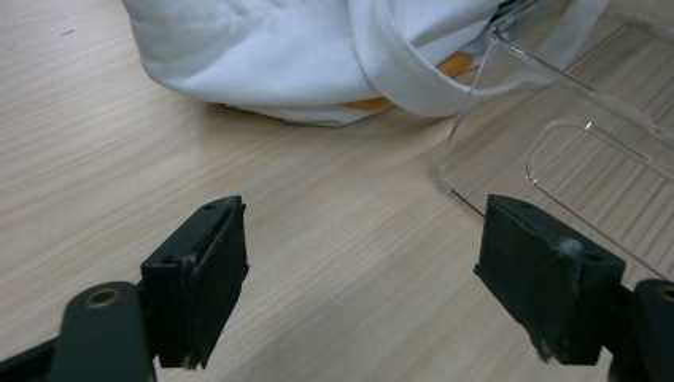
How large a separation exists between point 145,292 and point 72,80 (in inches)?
8.27

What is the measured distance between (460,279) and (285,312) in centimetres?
7.4

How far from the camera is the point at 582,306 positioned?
6.4cm

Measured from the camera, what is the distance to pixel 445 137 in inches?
7.74

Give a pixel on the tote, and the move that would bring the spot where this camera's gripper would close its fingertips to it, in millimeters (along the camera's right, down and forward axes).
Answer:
[278, 54], offset (-38, -73, 53)

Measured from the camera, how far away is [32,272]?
0.455 feet

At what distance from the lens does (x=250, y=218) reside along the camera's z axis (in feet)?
0.52

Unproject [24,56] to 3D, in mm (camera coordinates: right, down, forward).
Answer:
(-201, -87, 221)

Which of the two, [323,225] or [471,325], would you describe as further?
[323,225]

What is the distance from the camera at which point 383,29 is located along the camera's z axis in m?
0.15

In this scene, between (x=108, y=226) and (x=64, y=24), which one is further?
(x=64, y=24)

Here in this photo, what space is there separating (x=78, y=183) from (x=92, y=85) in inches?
3.07

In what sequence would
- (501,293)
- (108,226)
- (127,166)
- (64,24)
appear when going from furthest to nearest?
1. (64,24)
2. (127,166)
3. (108,226)
4. (501,293)

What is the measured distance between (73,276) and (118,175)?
52mm

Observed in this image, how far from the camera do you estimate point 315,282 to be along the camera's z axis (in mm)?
143

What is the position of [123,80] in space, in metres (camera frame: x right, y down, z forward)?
(-0.133, -0.069, 0.212)

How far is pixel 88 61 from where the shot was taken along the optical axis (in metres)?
0.22

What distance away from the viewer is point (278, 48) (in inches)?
6.60
